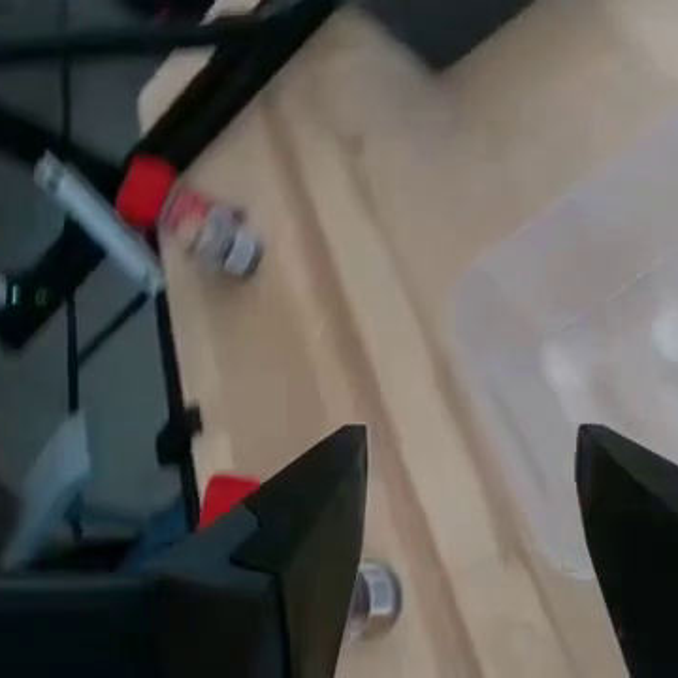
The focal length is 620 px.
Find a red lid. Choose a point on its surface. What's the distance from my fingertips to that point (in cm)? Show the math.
Where the fingertips would meet: pixel (473, 442), depth ≈ 10.9 cm
Red lid: pixel (149, 179), depth ≈ 46.9 cm
Ahead = object depth − fingertip depth = 46.9 − 10.9 = 36.0 cm
Right of the fingertips ≈ -21.3 cm
Down from the fingertips ≈ -14.0 cm
Straight-line distance = √(ahead² + right² + down²) = √(36.0² + (-21.3)² + (-14.0)²) = 44.1 cm
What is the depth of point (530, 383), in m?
0.326
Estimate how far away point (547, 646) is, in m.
0.285
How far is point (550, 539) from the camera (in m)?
0.297
